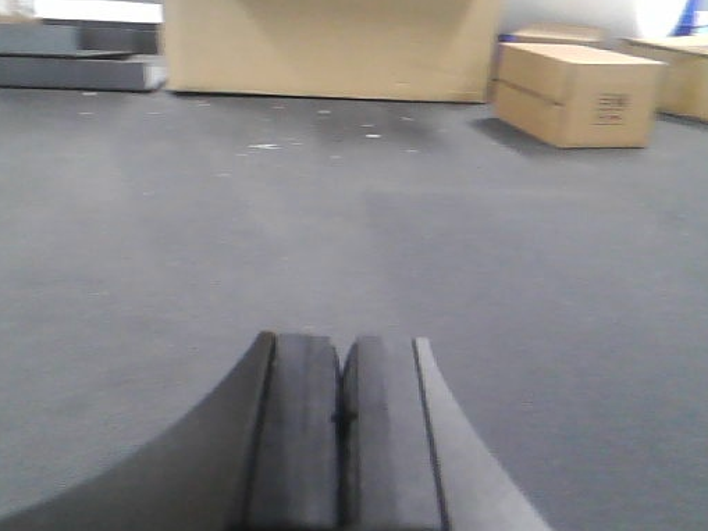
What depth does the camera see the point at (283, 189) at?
59.7 cm or so.
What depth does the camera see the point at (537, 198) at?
62.6 cm or so.
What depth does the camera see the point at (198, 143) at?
70.7 cm or so.
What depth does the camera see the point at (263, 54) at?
89.7 cm or so.
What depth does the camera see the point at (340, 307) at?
41.6 cm or so.
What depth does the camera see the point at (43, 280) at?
41.9 cm or so.
